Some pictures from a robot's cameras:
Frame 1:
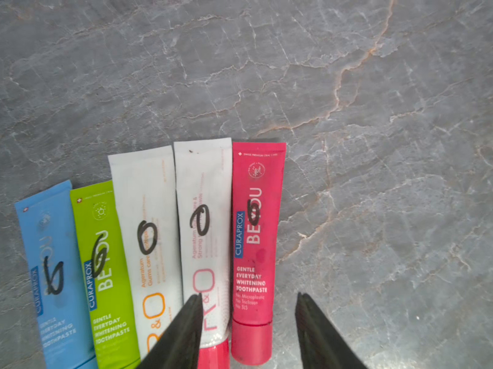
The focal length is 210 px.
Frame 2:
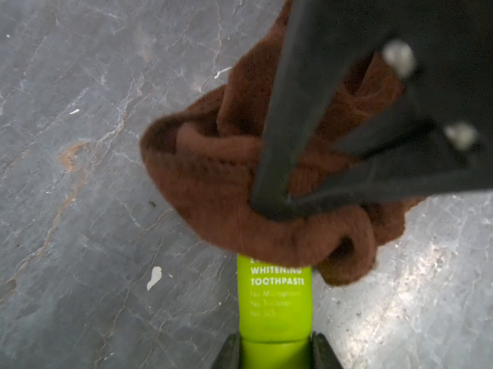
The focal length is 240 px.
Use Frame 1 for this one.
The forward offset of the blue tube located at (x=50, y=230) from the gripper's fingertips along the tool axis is sixty-seven millimetres.
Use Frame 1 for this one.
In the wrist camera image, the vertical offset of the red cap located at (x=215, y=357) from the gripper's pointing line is sixty-five millimetres down.
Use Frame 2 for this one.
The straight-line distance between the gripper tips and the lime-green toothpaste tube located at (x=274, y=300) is twenty-one millimetres.
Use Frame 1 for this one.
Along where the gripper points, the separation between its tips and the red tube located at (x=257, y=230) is sixty-two millimetres.
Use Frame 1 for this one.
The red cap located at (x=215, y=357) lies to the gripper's left.
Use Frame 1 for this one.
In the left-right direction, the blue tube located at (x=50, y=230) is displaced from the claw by one hundred fifty-five millimetres to the left.
